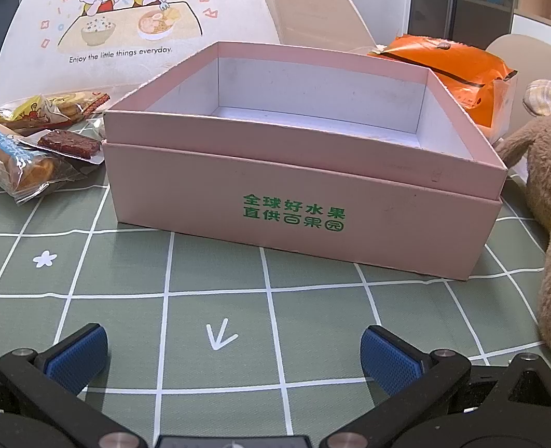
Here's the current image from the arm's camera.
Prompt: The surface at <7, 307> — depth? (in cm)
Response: 14.9

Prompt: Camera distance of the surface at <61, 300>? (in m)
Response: 0.157

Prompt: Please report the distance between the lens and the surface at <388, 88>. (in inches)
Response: 12.5

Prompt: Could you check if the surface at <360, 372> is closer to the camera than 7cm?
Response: no

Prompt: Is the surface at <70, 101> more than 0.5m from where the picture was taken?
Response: no

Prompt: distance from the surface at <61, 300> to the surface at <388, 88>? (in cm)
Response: 29.8

